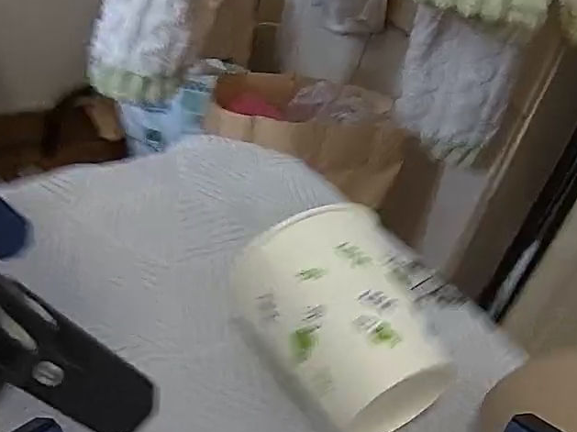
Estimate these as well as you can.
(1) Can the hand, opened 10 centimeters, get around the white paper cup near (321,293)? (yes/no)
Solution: Yes
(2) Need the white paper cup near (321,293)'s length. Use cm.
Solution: Around 9.9 centimeters
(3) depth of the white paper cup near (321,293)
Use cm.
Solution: Around 25.1 centimeters
